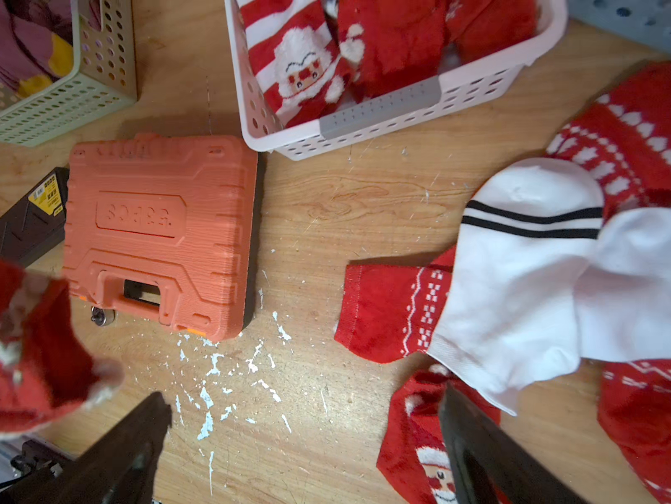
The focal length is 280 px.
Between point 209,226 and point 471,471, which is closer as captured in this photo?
point 471,471

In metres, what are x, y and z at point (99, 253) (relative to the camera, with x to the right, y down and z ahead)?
(-0.284, 0.001, 0.308)

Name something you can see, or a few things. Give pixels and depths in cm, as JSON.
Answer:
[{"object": "white sock", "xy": [521, 283], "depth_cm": 21.5}, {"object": "orange case", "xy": [158, 226], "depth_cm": 28.1}]

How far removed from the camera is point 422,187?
0.264 meters

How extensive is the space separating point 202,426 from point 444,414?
13.32 inches

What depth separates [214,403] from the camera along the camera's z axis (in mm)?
329

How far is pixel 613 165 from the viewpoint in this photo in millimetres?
218

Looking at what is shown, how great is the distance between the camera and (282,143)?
21.1 cm

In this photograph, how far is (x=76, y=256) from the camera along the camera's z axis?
0.320 meters

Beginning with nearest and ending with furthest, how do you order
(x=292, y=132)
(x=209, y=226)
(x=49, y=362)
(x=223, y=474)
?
(x=49, y=362) < (x=292, y=132) < (x=209, y=226) < (x=223, y=474)

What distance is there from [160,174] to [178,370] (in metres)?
0.229

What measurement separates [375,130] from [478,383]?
200 millimetres

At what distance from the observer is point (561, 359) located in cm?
20.7

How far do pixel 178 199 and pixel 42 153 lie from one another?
395mm

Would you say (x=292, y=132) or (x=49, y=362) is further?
(x=292, y=132)

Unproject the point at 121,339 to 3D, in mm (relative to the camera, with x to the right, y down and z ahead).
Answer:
(-307, 117, 373)

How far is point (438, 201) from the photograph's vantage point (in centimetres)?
26.0

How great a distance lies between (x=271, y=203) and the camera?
0.305m
